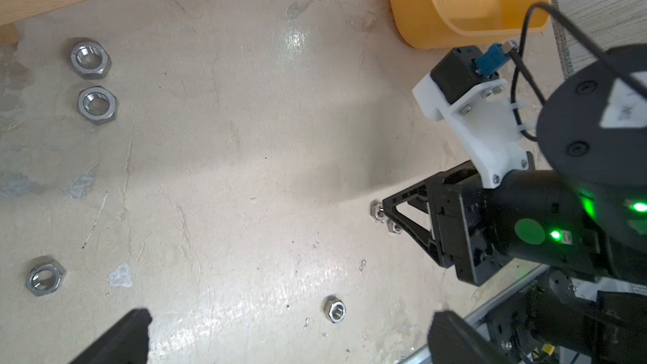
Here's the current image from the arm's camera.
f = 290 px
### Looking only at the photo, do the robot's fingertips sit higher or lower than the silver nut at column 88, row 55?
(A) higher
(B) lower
B

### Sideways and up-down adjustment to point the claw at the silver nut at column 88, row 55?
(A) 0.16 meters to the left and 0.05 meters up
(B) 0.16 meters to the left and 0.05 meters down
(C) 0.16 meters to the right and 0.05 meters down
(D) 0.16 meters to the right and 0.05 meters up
A

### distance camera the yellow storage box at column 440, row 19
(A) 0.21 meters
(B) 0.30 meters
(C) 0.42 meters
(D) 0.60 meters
B

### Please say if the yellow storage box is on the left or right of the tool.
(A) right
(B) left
A

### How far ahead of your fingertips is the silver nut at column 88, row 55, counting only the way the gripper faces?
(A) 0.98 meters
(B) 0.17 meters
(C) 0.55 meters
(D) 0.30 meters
B

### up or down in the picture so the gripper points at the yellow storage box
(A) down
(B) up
B

